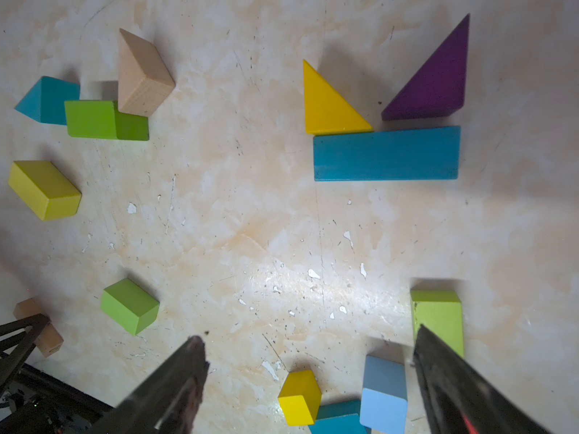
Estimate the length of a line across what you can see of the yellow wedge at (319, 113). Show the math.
True span ≈ 2.8 cm
Opposite edges: (305, 128), (339, 94)
Span in pixels = √((339 − 305)² + (128 − 94)²) = 48 px
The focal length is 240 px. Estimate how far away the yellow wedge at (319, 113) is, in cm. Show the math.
Depth = focal length × true span ÷ span in pixels = 240 × 2.8 ÷ 48 = 14.0 cm
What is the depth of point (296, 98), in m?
0.183
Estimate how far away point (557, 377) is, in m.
0.161
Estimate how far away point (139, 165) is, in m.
0.240
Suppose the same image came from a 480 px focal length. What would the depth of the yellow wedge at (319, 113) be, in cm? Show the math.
Depth = focal length × true span ÷ span in pixels = 480 × 2.8 ÷ 48 = 28.0 cm
